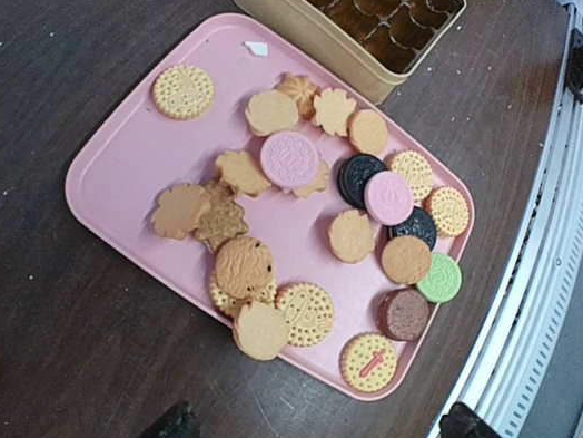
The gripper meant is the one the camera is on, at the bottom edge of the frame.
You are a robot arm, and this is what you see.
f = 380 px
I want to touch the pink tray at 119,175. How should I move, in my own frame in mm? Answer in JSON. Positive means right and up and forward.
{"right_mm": -147, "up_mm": 22, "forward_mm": 177}
